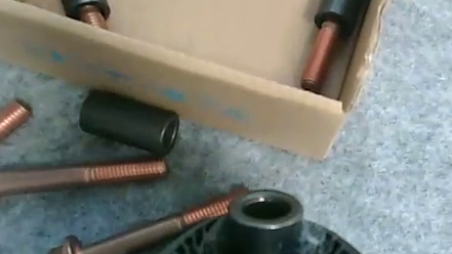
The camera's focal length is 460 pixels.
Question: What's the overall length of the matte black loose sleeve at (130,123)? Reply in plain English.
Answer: The physical length of the matte black loose sleeve at (130,123) comes to roughly 3.8 cm.

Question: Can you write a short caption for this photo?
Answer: Copper-coloured threaded parts and black cylindrical pieces lie in and around an open cardboard box on a grey surface.

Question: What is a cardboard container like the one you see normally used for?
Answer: It is normally used for holding, storing or carrying things.

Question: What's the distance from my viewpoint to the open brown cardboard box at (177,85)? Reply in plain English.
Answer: In camera coordinates, the open brown cardboard box at (177,85) has a depth of 16.3 cm.

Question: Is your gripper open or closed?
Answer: Can't tell from this photo

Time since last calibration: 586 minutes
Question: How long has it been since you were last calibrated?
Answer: It has been 586 minutes since the last calibration.

